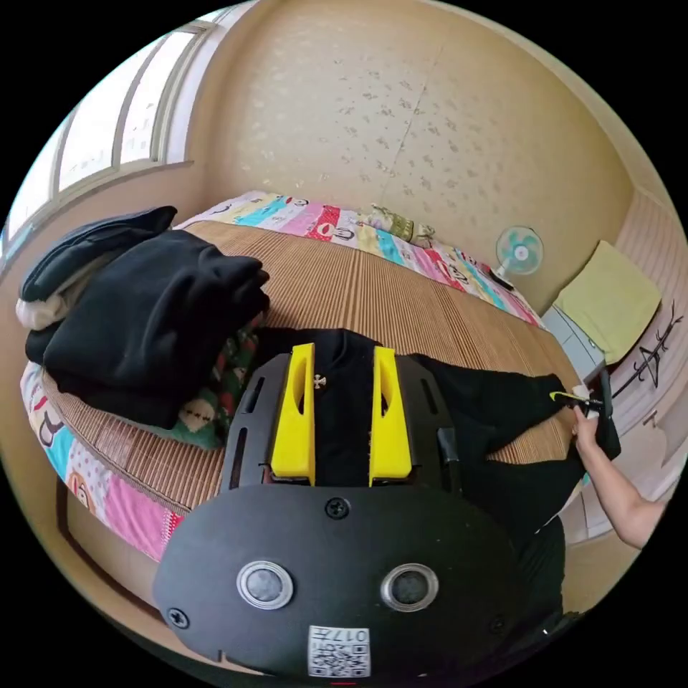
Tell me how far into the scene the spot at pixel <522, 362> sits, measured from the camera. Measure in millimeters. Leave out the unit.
563
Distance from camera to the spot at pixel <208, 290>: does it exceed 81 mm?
yes
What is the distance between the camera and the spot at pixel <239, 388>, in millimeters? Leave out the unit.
241
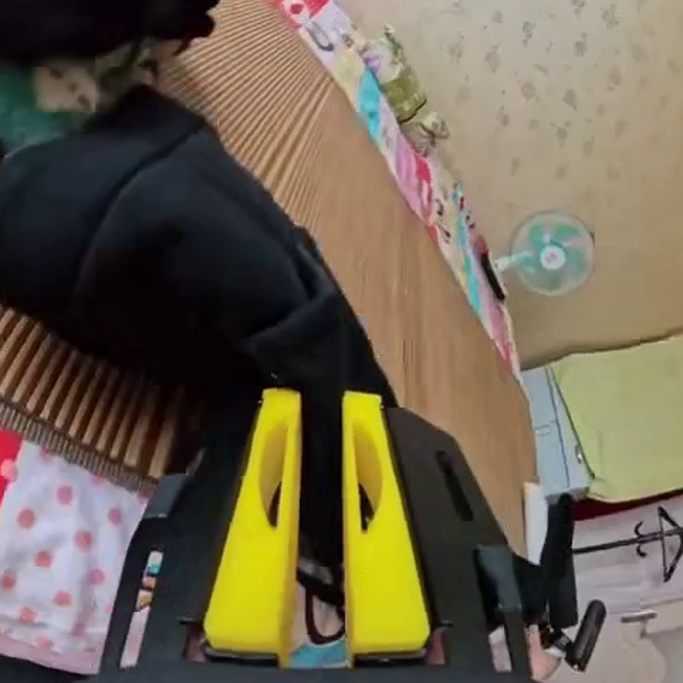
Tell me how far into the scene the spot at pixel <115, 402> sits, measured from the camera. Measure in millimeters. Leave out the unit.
191
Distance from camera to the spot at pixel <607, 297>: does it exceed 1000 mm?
yes
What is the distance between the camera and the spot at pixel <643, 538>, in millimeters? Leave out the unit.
1747
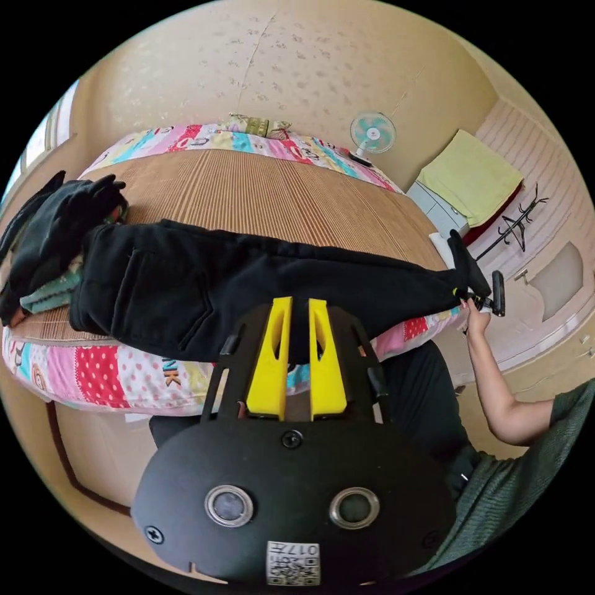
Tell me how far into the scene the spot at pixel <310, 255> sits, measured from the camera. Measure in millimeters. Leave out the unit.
321
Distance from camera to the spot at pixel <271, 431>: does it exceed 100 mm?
no
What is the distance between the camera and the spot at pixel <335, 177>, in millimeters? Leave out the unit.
733
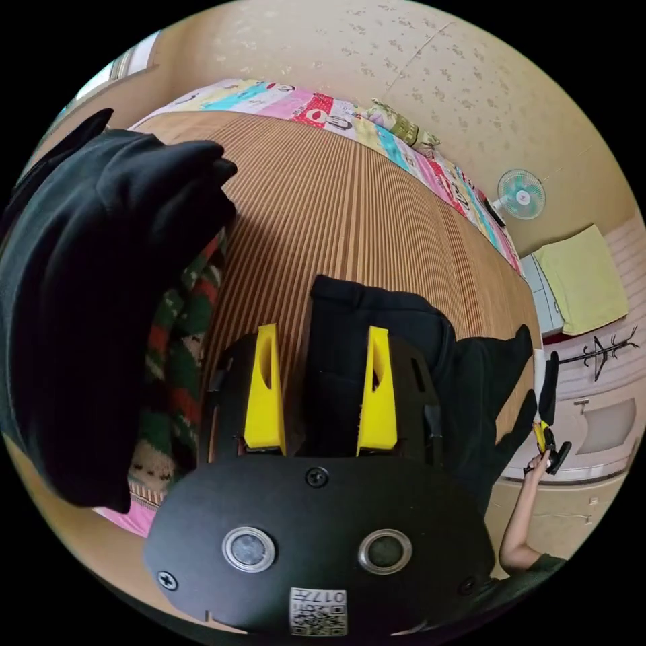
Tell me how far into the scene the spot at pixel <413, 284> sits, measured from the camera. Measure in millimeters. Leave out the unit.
310
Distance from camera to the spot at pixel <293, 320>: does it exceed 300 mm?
no
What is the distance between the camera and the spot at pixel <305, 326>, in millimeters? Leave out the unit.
217
